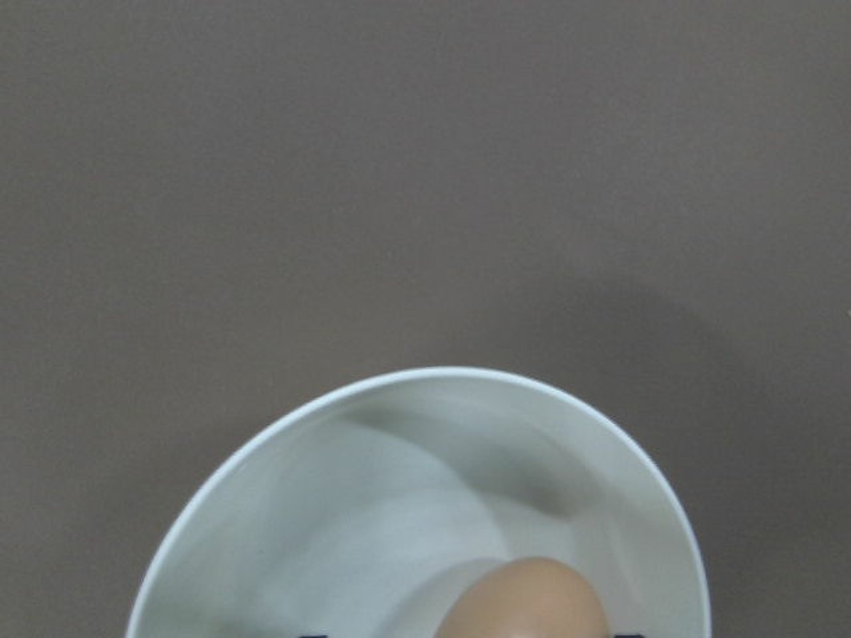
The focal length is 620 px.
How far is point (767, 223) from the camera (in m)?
0.19
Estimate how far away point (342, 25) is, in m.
0.17
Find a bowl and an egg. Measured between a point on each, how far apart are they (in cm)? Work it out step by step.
Bowl: at (427, 378), depth ≈ 13.9 cm
Egg: at (525, 601), depth ≈ 14.6 cm
Offset in the image plane ≈ 5.8 cm
Depth offset = 14.6 - 13.9 = 0.7 cm
Distance = √(offset in the image plane² + depth offset²) = √(5.8² + 0.7²) = 5.8 cm
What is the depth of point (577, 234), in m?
0.18
